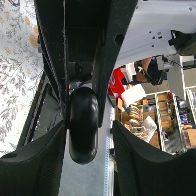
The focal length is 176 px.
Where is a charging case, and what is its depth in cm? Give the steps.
Position in the image: (83, 134)
Edges: (82, 164), (84, 86)
Apparent size = sqrt((84 - 82)^2 + (164 - 86)^2) = 78 px
Real size ≈ 6.4 cm
Distance from the camera = focal length * real size / apparent size = 176 * 6.4 / 78 = 14.4 cm
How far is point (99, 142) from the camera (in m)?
0.762
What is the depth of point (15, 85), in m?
0.392
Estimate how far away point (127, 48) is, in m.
0.413
